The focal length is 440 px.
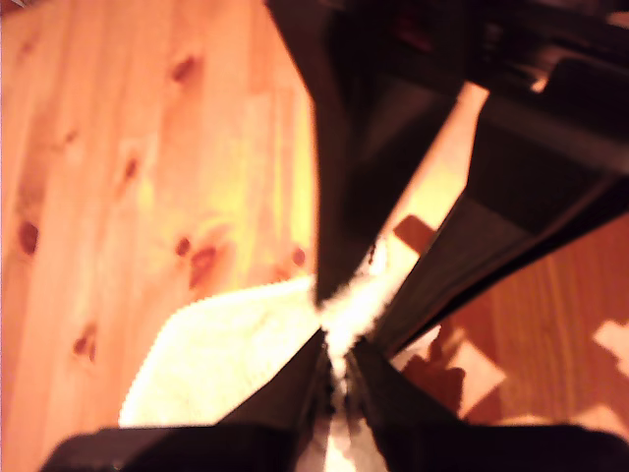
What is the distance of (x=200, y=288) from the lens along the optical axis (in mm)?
368

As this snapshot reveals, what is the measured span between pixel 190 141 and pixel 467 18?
359mm

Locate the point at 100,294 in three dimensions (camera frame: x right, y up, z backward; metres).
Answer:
(-0.202, -0.045, -0.402)

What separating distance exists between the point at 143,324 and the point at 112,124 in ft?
0.681

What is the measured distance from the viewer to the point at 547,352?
0.883ft

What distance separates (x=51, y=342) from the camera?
408 millimetres

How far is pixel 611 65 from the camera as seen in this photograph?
0.072m

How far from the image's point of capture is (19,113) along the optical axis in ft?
1.646

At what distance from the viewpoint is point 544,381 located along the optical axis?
26.6 cm

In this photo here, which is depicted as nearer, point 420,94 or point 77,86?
point 420,94

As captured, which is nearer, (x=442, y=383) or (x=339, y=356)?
(x=339, y=356)

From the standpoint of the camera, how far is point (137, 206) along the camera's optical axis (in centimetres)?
41.1

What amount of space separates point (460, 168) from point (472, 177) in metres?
0.236

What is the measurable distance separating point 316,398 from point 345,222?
45 mm

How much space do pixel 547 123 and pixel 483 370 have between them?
0.797 feet

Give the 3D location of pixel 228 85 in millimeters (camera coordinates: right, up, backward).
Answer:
(-88, 145, -405)

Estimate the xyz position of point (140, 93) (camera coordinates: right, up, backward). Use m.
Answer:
(-0.183, 0.150, -0.442)

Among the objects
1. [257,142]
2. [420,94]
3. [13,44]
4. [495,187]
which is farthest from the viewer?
[13,44]

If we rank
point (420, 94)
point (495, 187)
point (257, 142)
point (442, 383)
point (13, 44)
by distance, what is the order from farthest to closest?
point (13, 44)
point (257, 142)
point (442, 383)
point (420, 94)
point (495, 187)

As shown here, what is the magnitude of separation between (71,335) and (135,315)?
7.1cm

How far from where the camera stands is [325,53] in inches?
3.67

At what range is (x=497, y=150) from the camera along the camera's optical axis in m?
0.075

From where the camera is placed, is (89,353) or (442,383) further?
(89,353)
